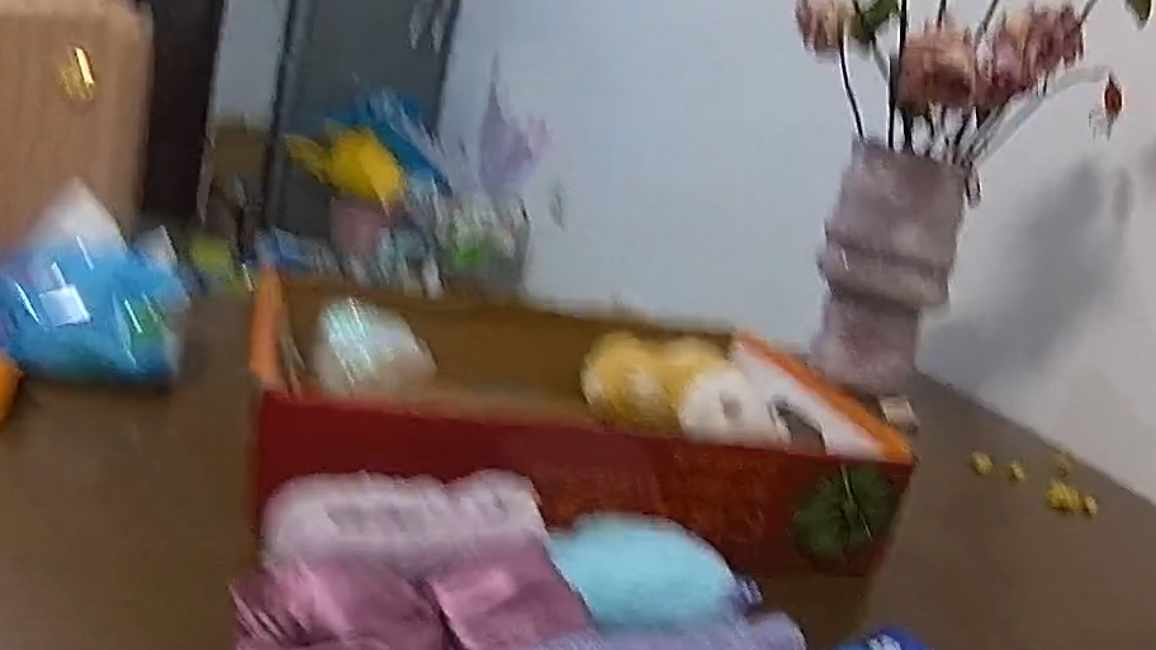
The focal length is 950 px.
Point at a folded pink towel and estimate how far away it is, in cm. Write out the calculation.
Pixel: (403, 508)
Opposite edges: (262, 528), (543, 522)
Size in the image = sqrt((543 - 262)**2 + (528 - 522)**2) = 281 px
Real size ~ 10.3 cm
Distance = focal length * real size / size in the image = 950 * 10.3 / 281 = 34.8 cm
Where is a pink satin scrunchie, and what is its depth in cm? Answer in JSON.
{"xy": [325, 646], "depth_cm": 28.8}
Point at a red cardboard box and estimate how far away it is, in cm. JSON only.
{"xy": [560, 474], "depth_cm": 41.1}
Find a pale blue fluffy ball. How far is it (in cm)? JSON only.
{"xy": [643, 573], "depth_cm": 36.4}
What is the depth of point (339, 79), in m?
3.037
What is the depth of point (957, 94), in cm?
61.9
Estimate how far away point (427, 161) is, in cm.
266.5
